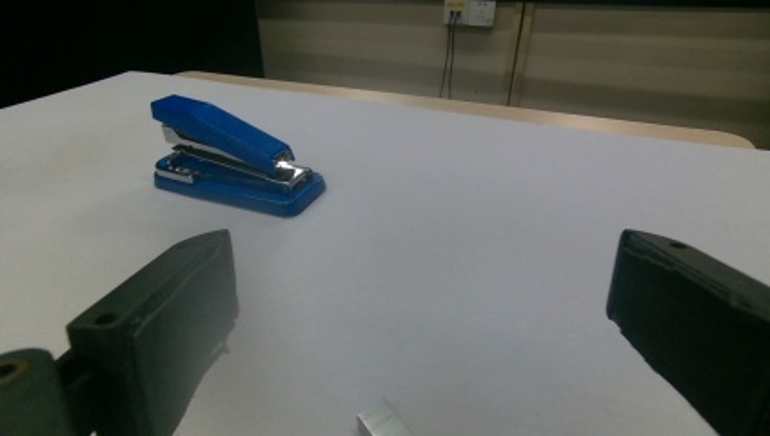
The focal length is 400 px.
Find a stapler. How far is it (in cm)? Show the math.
Location: (231, 168)
Edge pixels: (224, 202), (243, 123)
Span in pixels = sqrt((243 - 224)^2 + (202 - 123)^2) = 81 px
Actual span ≈ 5.8 cm
Depth = focal length * actual span / span in pixels = 400 * 5.8 / 81 = 28.6 cm
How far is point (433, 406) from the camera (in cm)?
15.6
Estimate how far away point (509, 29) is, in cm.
134.5
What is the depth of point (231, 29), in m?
1.203
